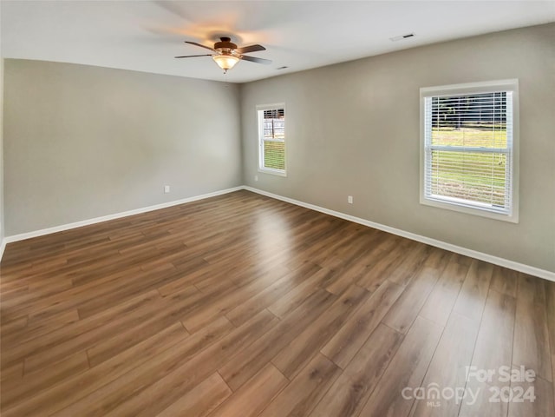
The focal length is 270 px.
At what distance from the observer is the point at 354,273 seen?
120 inches

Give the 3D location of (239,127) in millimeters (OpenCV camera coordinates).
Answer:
(-942, -2025, 6754)

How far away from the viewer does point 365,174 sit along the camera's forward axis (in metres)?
4.42

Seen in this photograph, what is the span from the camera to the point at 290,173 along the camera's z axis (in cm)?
579

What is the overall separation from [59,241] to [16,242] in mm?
590

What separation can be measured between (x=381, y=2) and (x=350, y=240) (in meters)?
2.76

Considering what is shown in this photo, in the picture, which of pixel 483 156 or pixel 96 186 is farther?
pixel 96 186

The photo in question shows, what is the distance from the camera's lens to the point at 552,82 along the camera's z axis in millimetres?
2664

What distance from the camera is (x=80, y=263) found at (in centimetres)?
339

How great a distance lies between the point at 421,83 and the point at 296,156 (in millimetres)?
2588

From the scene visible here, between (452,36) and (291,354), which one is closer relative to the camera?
(291,354)

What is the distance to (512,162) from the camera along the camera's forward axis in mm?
2973

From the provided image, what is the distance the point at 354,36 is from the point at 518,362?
3391 mm

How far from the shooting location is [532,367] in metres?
1.83

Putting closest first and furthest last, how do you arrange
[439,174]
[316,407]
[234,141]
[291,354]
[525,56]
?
[316,407] < [291,354] < [525,56] < [439,174] < [234,141]

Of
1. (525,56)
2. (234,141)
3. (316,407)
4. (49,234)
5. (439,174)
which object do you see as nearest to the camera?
(316,407)

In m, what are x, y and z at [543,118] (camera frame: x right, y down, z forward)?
(2.71, -0.91, 2.75)

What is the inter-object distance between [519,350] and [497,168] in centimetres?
204

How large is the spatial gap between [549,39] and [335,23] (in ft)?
6.87

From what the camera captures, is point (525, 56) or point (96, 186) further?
point (96, 186)

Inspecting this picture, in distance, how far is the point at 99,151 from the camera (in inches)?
185

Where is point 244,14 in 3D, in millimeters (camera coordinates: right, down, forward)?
(-301, -1794, 2504)

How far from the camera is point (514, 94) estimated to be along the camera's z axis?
2.87 meters
